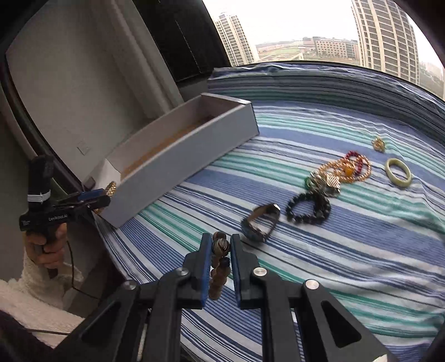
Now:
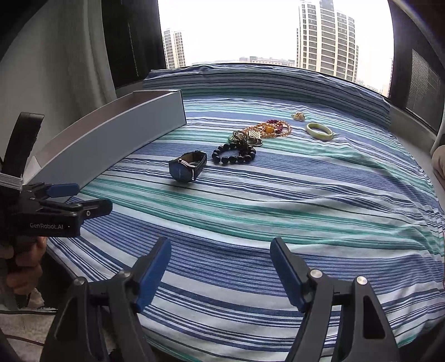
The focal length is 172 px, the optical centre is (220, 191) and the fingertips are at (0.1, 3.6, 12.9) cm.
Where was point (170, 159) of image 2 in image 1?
[241, 204]
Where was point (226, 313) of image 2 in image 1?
out of view
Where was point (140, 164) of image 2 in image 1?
[210, 204]
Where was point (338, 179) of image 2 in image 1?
[401, 253]
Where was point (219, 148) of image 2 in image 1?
[293, 199]
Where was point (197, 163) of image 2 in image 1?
[270, 222]
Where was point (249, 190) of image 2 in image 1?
[314, 263]
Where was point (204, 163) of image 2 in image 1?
[277, 222]
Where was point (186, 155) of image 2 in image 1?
[260, 208]
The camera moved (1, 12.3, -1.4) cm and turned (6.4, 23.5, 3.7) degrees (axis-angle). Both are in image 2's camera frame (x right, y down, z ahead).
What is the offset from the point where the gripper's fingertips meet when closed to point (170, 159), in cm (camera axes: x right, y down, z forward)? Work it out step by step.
In image 1: (241, 204)
Lens distortion: small
With the camera's turn undone = (241, 204) rotated by (-6.4, -23.5, -3.7) degrees = (170, 226)
Disparity in y = 226 − 159 = 67 px
Pixels from centre = 226 − 191 = 35 px
Depth = (focal length × move down − pixels from centre × move ahead) / disparity = (172 × 12.3 − 35 × (-1.4)) / 67 = (2115.6 − (-49)) / 67 = 2164.6 / 67 = 32.3 cm
Right of the camera ≈ -9.8 cm
Down from the camera ≈ -6.4 cm
From the fingertips = (right, down, depth) − fingertips = (-9.8, -6.4, 32.3) − (0.1, 3.6, 12.9) = (-9.9, -10.0, 19.4) cm
Between the fingers? no
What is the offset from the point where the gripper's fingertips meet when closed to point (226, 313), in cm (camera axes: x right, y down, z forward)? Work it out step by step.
In image 1: out of view, so can't triangulate
Depth by eye ≈ 13.4 cm
Right of the camera ≈ 0.6 cm
Down from the camera ≈ 11.6 cm
From the fingertips = (right, down, depth) − fingertips = (0.6, 11.6, 13.4) − (0.1, 3.6, 12.9) = (0.5, 8.0, 0.5) cm
Between the fingers? no
